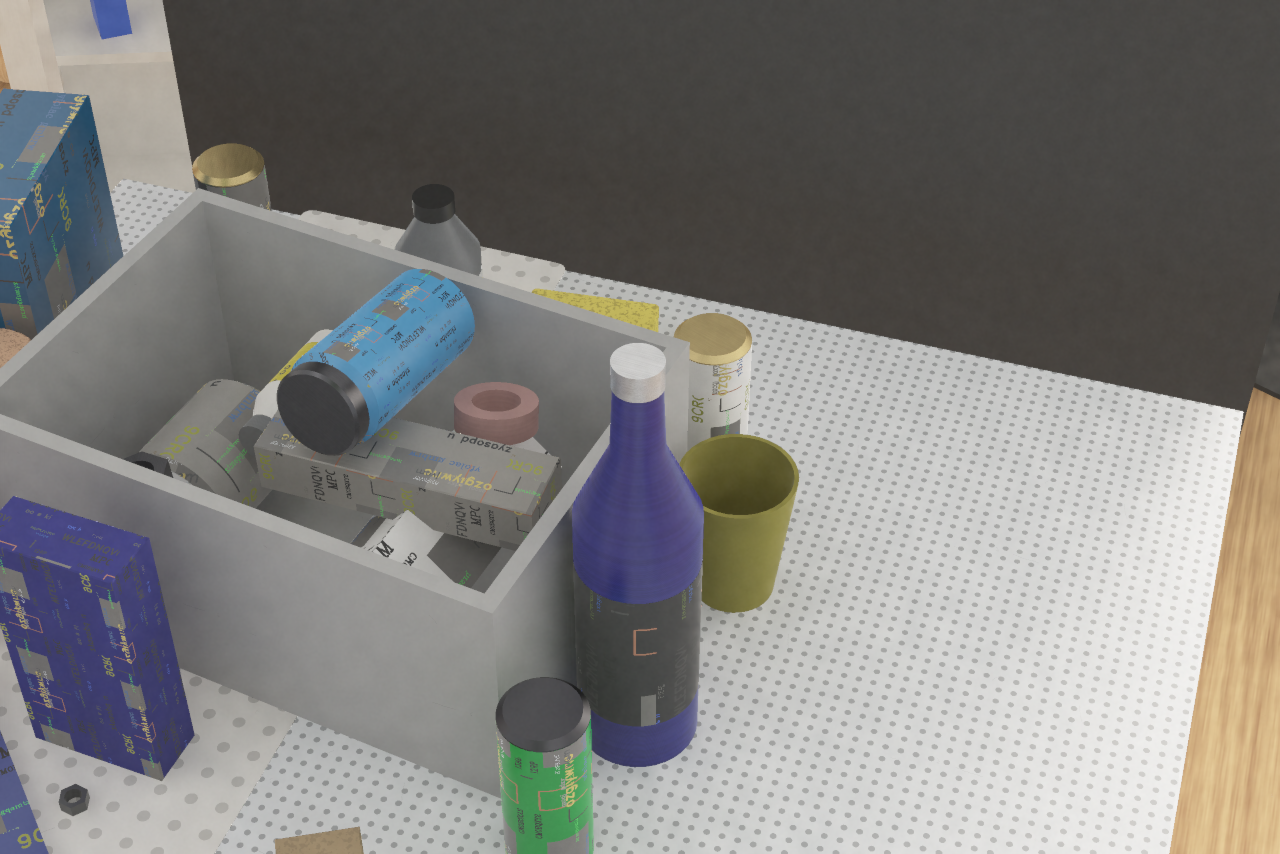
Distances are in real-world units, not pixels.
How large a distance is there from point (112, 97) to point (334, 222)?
112.0 cm

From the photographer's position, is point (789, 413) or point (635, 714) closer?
point (635, 714)

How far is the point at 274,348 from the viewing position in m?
1.486

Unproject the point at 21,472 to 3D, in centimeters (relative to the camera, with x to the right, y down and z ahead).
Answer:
(-38.4, 2.8, 126.6)

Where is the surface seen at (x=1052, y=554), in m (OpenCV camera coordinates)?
(0.284, 0.088, 1.406)

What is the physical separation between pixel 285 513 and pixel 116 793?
0.824 feet

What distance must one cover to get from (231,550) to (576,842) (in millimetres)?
267

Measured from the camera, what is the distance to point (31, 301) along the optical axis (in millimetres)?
1376

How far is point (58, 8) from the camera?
99.06 inches

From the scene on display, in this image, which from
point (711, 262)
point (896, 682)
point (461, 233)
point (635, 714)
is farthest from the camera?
point (711, 262)

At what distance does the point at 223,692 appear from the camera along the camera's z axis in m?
1.314

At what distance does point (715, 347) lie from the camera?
1360 mm

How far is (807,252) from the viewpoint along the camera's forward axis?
1707 mm

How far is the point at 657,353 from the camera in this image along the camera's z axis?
109.9cm

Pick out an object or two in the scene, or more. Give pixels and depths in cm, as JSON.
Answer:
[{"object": "cup", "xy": [741, 540], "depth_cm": 130.6}]

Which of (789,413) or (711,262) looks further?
(711,262)

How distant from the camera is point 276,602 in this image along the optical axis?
4.028 feet

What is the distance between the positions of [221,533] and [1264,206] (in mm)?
824
